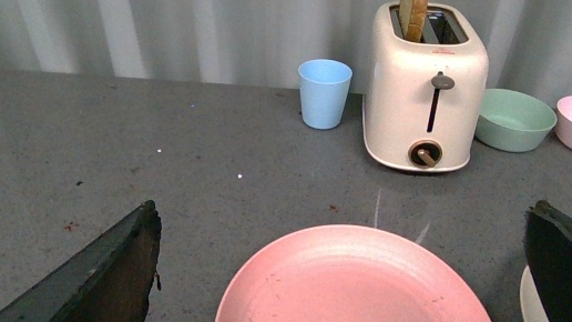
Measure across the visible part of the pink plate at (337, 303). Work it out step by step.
True span: about 22.0 cm
Edges: (220, 304), (480, 304)
Apparent span = 480 - 220 = 260 px
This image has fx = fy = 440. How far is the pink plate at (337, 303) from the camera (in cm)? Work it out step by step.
Depth = focal length * true span / apparent span = 440 * 22.0 / 260 = 37.2 cm
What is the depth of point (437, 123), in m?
0.51
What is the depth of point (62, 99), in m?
0.72
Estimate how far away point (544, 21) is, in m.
0.67
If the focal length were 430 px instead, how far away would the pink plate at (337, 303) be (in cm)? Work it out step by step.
Depth = focal length * true span / apparent span = 430 * 22.0 / 260 = 36.4 cm
